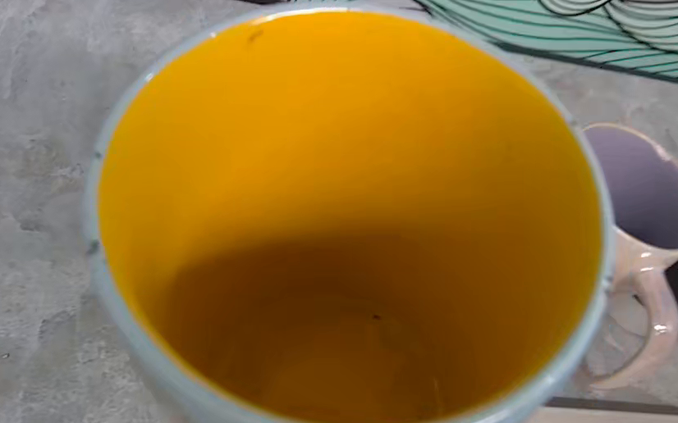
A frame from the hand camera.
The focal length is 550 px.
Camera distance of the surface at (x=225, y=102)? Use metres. Approximately 0.098 m.
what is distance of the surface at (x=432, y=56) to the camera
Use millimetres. That's 98 mm.
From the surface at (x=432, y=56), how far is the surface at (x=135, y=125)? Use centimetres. Roughly 5.1 cm.
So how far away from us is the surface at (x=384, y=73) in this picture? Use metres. Approximately 0.102 m.
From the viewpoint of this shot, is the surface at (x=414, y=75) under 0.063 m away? nope
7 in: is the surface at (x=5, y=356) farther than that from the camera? yep
